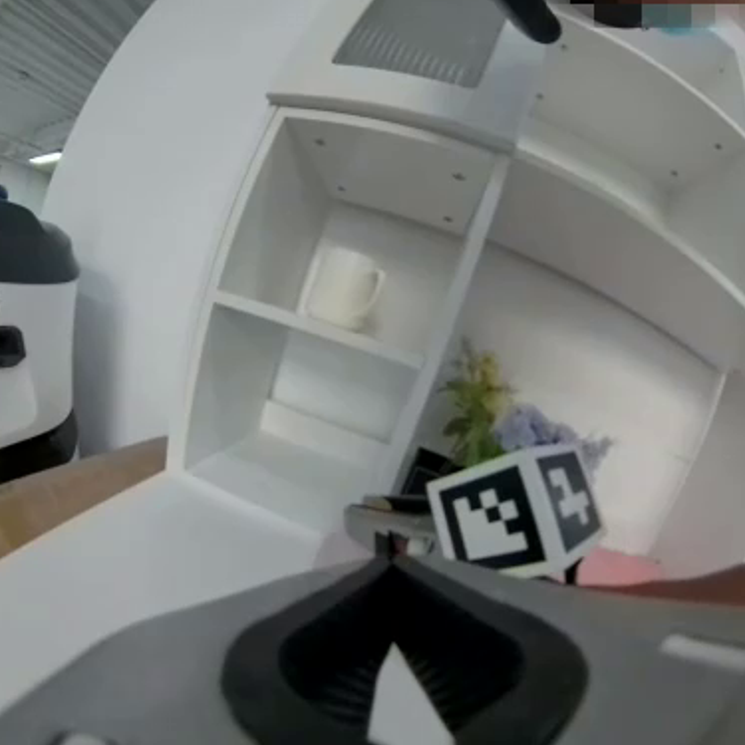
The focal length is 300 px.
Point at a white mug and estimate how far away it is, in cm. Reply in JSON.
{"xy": [346, 287], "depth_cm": 34.6}
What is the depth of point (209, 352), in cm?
34.5
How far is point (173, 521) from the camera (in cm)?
29.4
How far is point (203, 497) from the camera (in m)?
0.352
